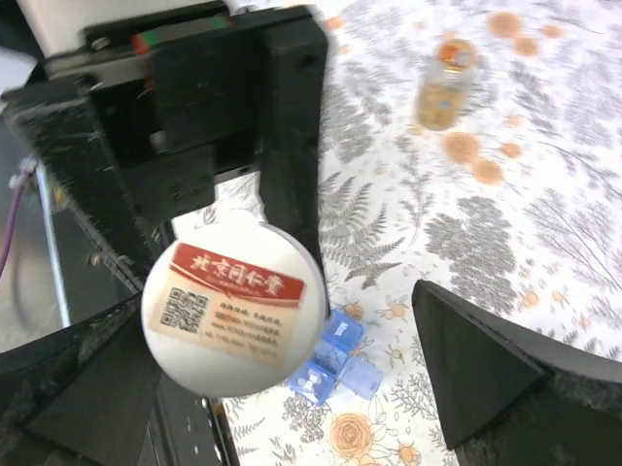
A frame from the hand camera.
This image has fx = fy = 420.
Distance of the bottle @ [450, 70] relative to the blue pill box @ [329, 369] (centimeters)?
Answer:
30.6 cm
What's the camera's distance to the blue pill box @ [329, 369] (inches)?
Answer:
15.8 in
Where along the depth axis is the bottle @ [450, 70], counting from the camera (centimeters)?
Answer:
39.6 cm
